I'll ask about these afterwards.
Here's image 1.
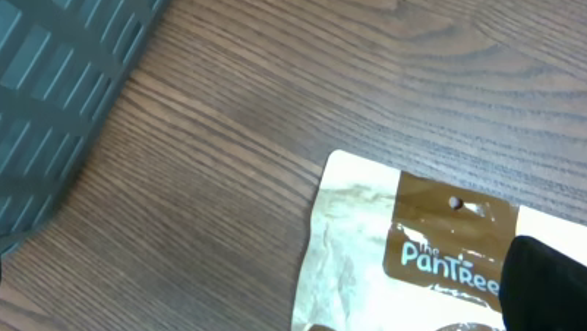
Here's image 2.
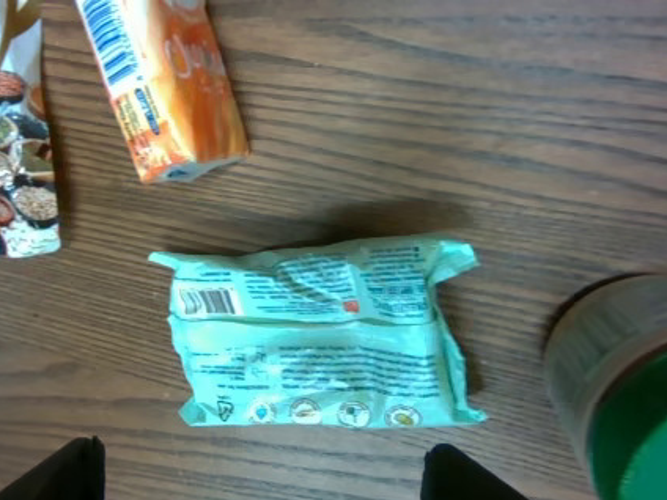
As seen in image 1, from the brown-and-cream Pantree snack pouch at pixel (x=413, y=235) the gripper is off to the left.
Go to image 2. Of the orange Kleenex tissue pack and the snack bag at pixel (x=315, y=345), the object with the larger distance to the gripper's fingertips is the orange Kleenex tissue pack.
